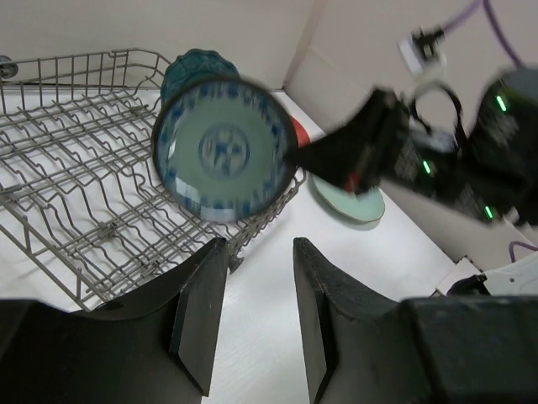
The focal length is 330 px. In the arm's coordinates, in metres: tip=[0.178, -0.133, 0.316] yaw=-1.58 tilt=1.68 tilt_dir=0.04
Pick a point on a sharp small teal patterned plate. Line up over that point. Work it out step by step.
Sharp small teal patterned plate: at (223, 136)
Going straight down, the gripper lands: below the image
Error right in the image ≈ -0.013 m
Error up in the image ≈ 0.208 m
Image right, in the arm's axes = (cos(yaw), sin(yaw)) = (cos(-1.58), sin(-1.58)) = (-0.009, -1.000)
Image up, in the arm's axes = (-sin(yaw), cos(yaw)) = (1.000, -0.009)
Move = error right · image right + error up · image up = -0.013 · (-0.009, -1.000) + 0.208 · (1.000, -0.009) = (0.208, 0.011) m
Target = tip + move = (0.178, -0.133) + (0.208, 0.011) = (0.386, -0.122) m
Distance to move = √(0.208² + 0.011²) = 0.208 m
Lined up to begin with (within 0.02 m)? 0.208 ≥ 0.02, so no
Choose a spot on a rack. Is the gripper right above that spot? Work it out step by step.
Rack: at (92, 218)
Going straight down, the gripper lands: below the image
Error right in the image ≈ -0.143 m
Error up in the image ≈ 0.230 m
Image right, in the arm's axes = (cos(yaw), sin(yaw)) = (cos(-1.58), sin(-1.58)) = (-0.009, -1.000)
Image up, in the arm's axes = (-sin(yaw), cos(yaw)) = (1.000, -0.009)
Move = error right · image right + error up · image up = -0.143 · (-0.009, -1.000) + 0.230 · (1.000, -0.009) = (0.231, 0.141) m
Target = tip + move = (0.178, -0.133) + (0.231, 0.141) = (0.409, 0.008) m
Distance to move = √(0.231² + 0.141²) = 0.271 m
Lined up (within 0.02 m)? 0.271 ≥ 0.02, so no
